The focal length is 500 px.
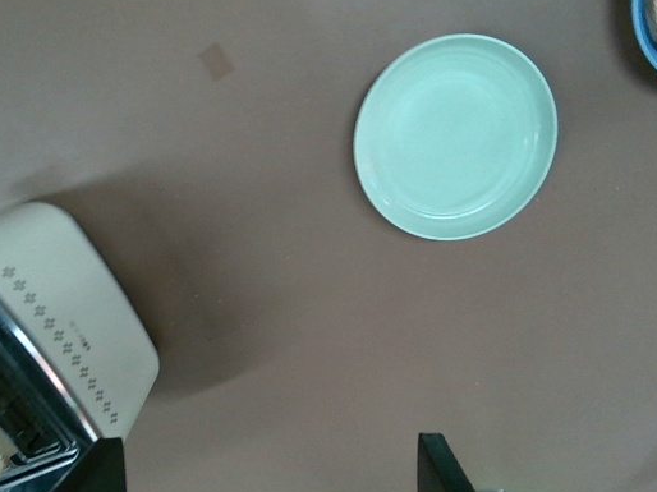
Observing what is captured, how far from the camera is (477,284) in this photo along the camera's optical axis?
570 mm

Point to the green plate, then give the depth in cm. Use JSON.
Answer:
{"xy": [454, 136], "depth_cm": 50.9}

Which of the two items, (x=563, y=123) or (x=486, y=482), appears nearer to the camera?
(x=563, y=123)

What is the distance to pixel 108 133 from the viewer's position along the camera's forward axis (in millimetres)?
499

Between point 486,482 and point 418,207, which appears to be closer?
point 418,207

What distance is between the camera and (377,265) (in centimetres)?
55.8

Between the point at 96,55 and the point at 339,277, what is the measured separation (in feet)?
1.105

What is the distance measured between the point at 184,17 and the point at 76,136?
0.164 meters

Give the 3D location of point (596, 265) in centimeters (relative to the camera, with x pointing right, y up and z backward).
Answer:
(30.0, -2.2, -56.7)

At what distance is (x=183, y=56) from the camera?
0.479 m

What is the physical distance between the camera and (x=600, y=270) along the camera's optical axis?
570 millimetres

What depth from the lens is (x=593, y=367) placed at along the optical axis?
24.09 inches

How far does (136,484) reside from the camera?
2.125 feet

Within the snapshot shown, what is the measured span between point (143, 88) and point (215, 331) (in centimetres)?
27.7

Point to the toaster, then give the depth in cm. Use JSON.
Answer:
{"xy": [33, 318], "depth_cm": 39.0}

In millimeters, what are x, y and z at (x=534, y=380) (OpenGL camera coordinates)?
(253, -165, -614)

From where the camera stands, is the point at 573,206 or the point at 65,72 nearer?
the point at 65,72

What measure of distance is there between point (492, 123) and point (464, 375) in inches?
11.77

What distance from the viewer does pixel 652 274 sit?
0.573 m
